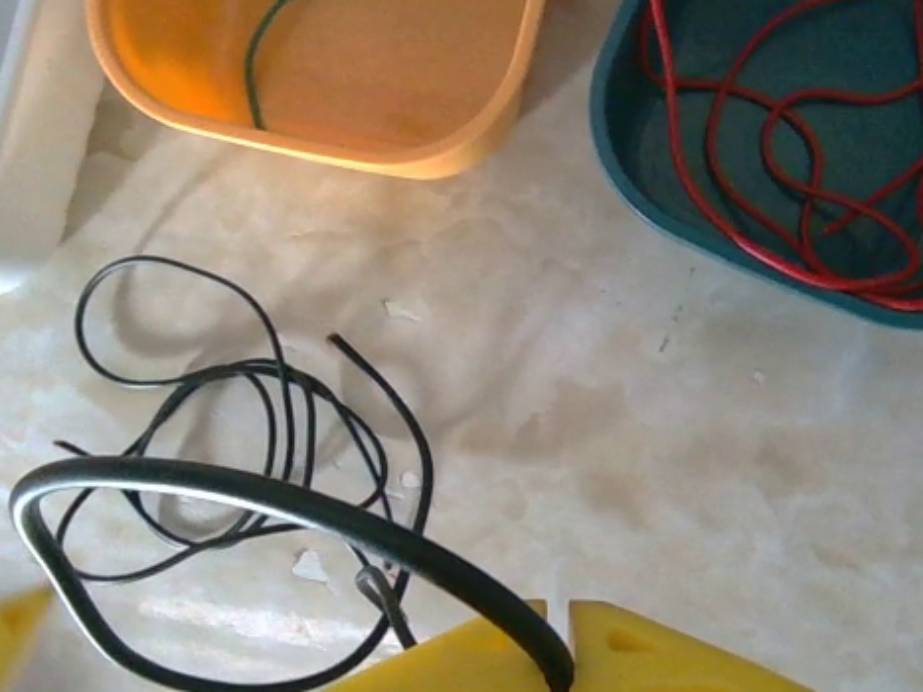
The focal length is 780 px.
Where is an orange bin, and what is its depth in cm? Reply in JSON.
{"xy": [390, 70], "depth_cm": 33.1}
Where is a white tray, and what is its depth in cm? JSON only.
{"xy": [6, 80], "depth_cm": 27.3}
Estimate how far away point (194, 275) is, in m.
0.336
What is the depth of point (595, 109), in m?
0.260
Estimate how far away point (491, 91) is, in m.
0.326
